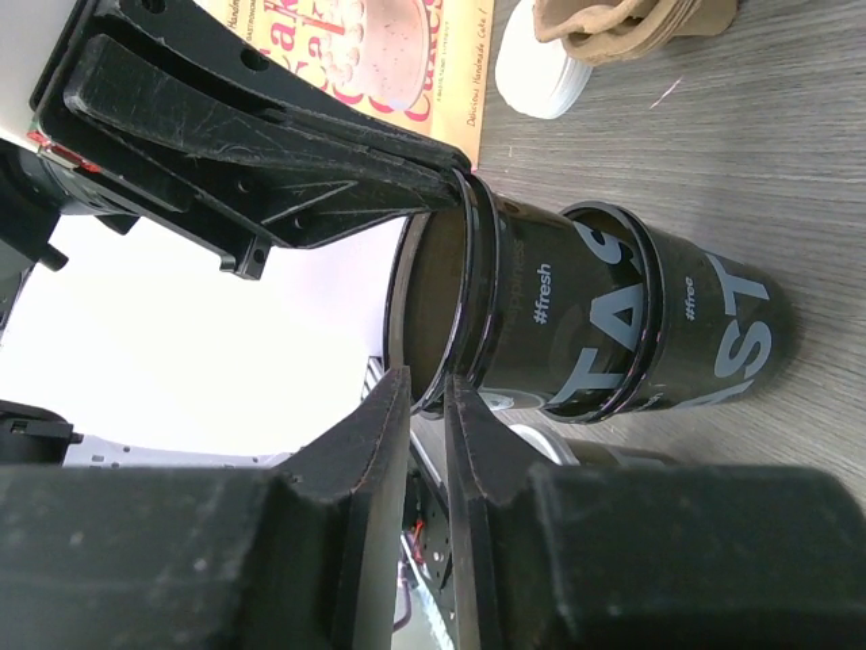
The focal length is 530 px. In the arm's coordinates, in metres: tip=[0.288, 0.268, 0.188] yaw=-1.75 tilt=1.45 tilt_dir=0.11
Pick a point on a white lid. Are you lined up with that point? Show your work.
White lid: pixel (539, 80)
Where the gripper would land, going straight down: (823, 434)
Error right in the picture ≈ -0.107 m
Error up in the picture ≈ 0.276 m
Picture right, in the arm's axes = (cos(yaw), sin(yaw)) = (cos(-1.75), sin(-1.75)) = (-0.178, -0.984)
Picture up, in the arm's axes = (-sin(yaw), cos(yaw)) = (0.984, -0.178)
Move = error right * picture right + error up * picture up = -0.107 * (-0.178, -0.984) + 0.276 * (0.984, -0.178) = (0.291, 0.056) m
Target = tip + move = (0.288, 0.268) + (0.291, 0.056) = (0.579, 0.324) m
Distance to move = sqrt(0.291^2 + 0.056^2) = 0.296 m
Lined up (within 0.02 m)? 0.296 >= 0.02, so no
